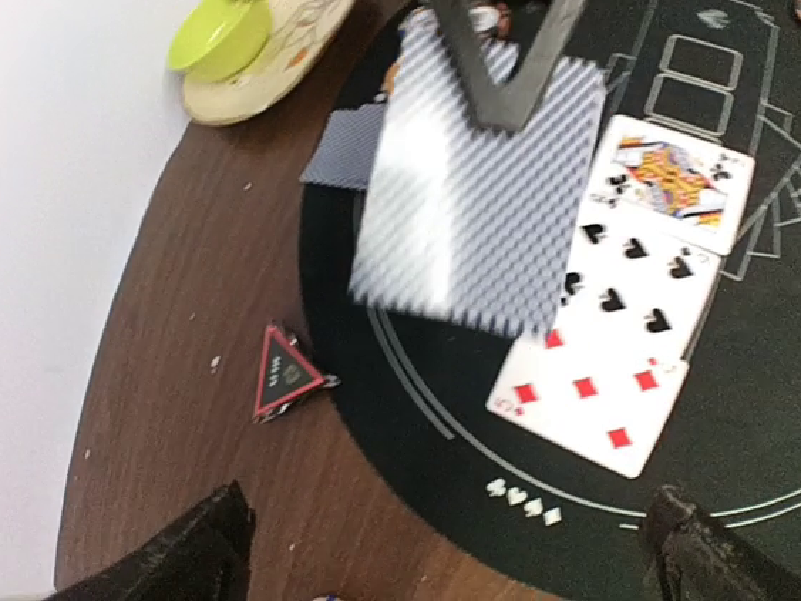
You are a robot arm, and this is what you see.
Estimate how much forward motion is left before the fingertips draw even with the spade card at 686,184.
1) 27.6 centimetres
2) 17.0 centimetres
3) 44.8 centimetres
2) 17.0 centimetres
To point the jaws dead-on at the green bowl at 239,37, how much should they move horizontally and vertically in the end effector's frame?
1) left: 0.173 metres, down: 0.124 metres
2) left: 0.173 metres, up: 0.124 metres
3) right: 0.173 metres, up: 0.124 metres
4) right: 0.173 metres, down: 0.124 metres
2) left: 0.173 metres, up: 0.124 metres
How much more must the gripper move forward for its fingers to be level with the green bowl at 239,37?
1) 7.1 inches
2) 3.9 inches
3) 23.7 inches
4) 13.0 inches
4) 13.0 inches
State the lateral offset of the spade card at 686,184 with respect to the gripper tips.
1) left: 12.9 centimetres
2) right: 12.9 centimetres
2) right: 12.9 centimetres
